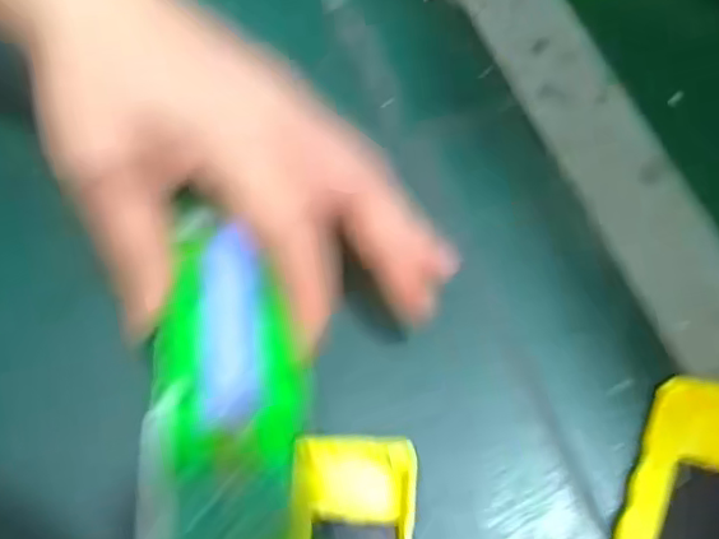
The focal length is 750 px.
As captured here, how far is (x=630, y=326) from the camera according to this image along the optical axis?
0.945 feet

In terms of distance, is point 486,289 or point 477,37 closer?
point 486,289

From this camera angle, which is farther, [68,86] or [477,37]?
[477,37]

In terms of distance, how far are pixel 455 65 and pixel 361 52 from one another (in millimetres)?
43

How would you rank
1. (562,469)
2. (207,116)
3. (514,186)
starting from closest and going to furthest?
(207,116)
(562,469)
(514,186)

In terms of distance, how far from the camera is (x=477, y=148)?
0.318m

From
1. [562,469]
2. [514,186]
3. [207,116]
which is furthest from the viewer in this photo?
[514,186]

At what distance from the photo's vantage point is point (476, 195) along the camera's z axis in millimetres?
310

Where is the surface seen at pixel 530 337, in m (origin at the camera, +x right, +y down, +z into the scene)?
(0.068, 0.027, 0.292)

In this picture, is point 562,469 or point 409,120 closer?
point 562,469

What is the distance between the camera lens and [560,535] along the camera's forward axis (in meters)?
0.266

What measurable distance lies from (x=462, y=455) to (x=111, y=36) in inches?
7.49

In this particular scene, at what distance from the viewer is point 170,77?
0.224 meters

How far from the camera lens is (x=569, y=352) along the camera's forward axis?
288 mm

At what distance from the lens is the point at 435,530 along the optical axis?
0.903ft

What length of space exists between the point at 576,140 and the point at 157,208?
182 millimetres

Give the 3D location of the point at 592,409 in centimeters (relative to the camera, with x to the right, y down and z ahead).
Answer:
(8.8, 5.3, 27.9)

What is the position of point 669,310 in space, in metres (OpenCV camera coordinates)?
(0.122, 0.016, 0.290)

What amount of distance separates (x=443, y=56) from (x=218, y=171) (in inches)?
5.85

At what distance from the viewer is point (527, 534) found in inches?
10.58

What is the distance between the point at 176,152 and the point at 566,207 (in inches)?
6.43

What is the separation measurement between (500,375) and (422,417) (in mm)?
35

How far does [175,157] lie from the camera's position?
0.737 feet
